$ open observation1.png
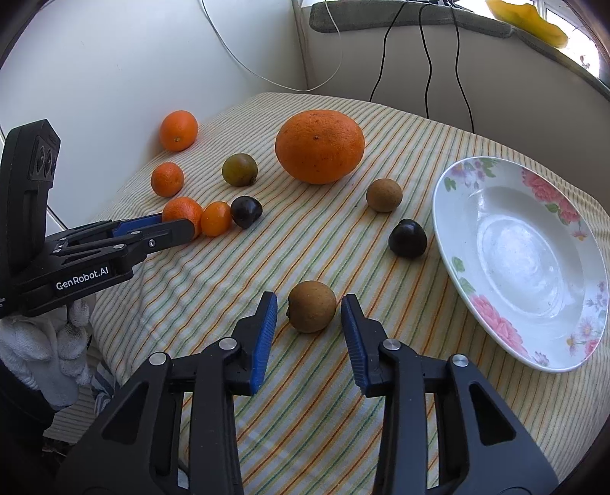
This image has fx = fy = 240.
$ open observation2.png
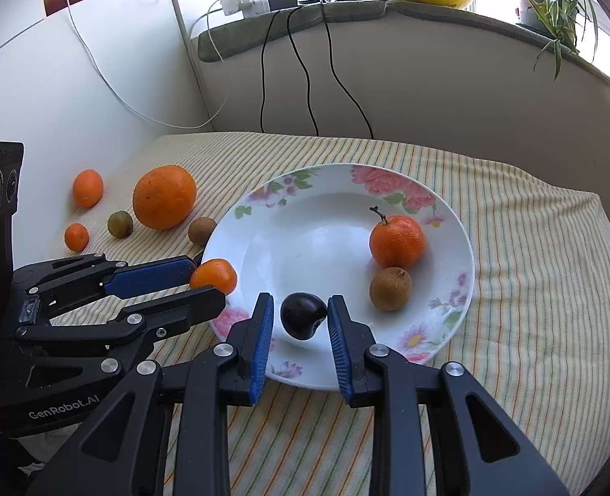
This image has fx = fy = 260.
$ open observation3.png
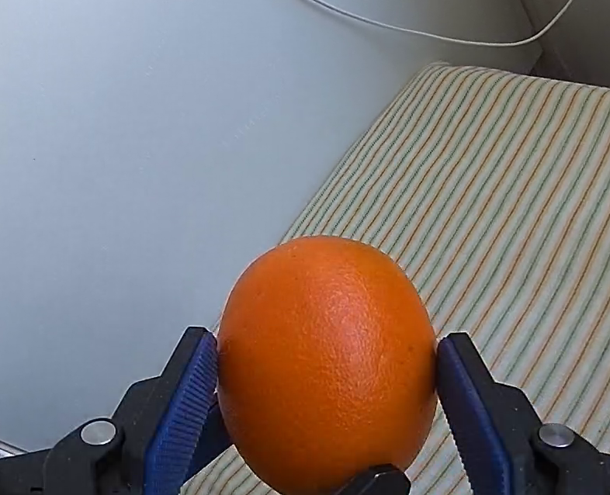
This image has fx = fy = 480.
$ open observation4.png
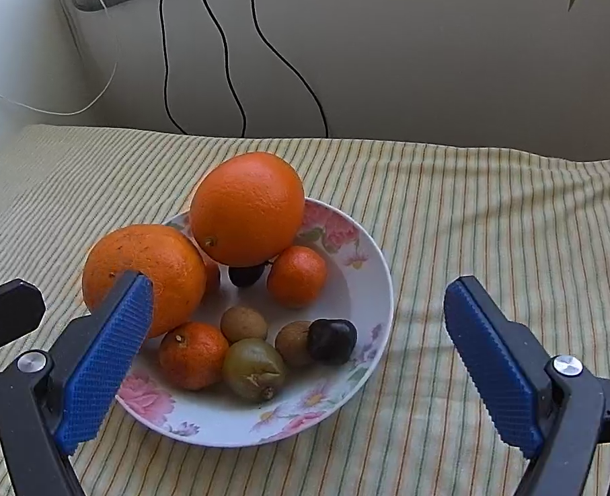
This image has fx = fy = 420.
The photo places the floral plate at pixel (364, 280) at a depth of 234 millimeters.
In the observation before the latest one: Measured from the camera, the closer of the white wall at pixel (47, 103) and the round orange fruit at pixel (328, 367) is the round orange fruit.
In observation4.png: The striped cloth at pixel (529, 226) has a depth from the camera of 266 millimeters.
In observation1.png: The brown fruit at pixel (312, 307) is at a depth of 107 millimeters.
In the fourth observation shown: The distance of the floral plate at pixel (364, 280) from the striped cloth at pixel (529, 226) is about 134 millimeters.
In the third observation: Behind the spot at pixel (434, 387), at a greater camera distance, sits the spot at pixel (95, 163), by 165 millimeters.
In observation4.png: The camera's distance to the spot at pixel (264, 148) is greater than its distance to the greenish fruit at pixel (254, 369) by 174 millimeters.
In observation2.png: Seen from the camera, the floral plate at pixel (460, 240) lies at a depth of 142 millimeters.
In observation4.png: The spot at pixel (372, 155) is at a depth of 344 millimeters.
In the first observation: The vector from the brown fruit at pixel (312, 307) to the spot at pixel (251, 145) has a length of 223 millimeters.
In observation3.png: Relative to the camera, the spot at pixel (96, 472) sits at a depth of 66 millimeters.
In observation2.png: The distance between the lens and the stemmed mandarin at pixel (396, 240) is 147 millimeters.
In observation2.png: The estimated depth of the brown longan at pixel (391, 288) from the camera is 137 millimeters.
